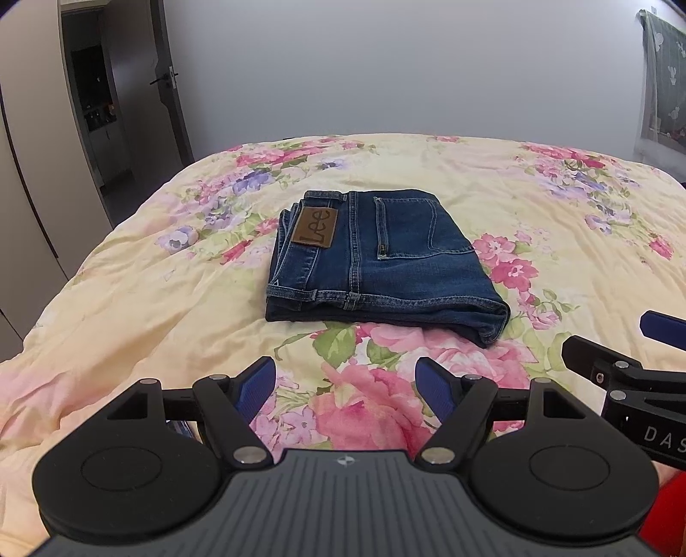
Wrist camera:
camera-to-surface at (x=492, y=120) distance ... 164.1 centimeters
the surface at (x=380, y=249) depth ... 38.1 centimeters
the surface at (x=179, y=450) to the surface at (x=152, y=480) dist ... 1.1 centimeters
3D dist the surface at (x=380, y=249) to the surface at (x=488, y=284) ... 13.7 centimeters
